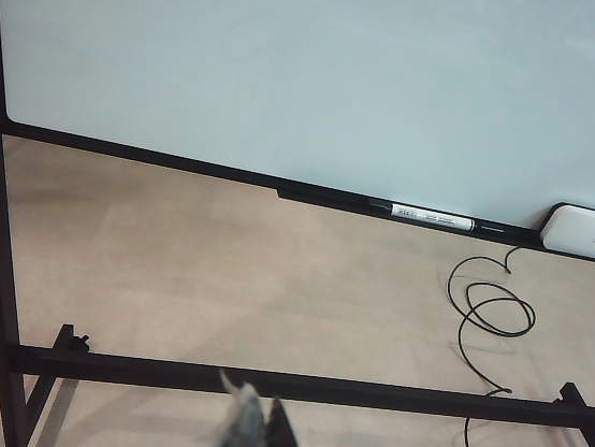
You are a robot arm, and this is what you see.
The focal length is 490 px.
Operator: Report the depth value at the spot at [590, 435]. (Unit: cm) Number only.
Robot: 117
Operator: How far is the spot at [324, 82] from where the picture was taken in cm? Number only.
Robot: 50
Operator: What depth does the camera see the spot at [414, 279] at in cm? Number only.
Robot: 164
